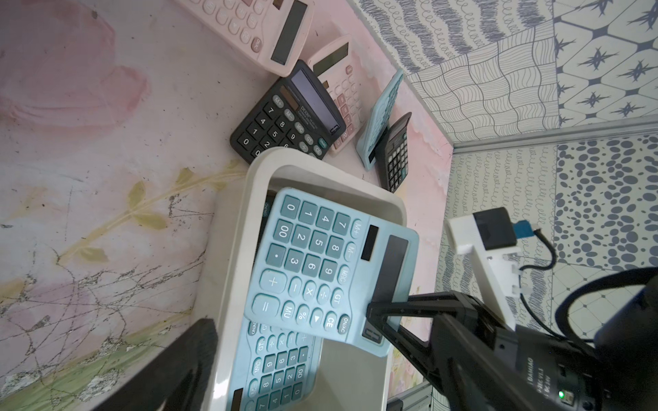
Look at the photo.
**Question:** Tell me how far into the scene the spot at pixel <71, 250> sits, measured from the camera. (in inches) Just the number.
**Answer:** 7.8

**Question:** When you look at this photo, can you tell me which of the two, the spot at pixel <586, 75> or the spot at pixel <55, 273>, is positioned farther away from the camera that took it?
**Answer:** spot at pixel <586, 75>

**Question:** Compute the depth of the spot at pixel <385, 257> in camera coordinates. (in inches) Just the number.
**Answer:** 9.1

